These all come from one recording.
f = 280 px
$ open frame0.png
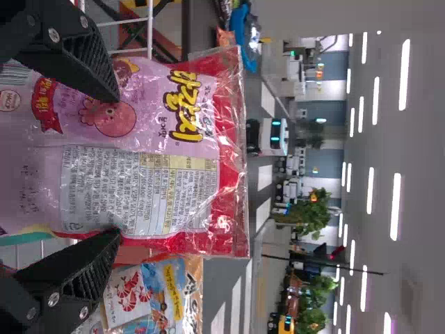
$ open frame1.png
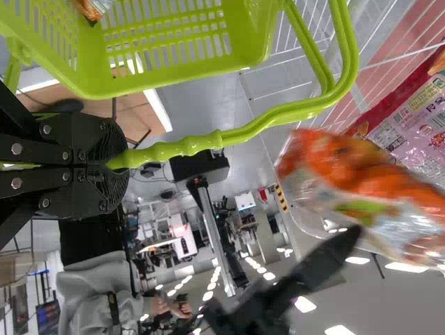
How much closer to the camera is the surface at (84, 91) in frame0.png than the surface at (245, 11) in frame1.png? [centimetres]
21.4
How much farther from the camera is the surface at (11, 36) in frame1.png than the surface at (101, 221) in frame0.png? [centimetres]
6.9
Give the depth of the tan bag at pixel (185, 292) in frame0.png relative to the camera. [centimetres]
22.0
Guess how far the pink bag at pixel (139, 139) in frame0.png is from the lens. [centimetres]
17.6
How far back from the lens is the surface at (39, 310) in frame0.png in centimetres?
9.2
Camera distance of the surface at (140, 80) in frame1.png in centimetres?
37.0
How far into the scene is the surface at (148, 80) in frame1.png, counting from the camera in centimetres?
37.2
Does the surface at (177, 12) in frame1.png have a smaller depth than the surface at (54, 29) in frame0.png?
Nope
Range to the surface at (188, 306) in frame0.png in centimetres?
21.8
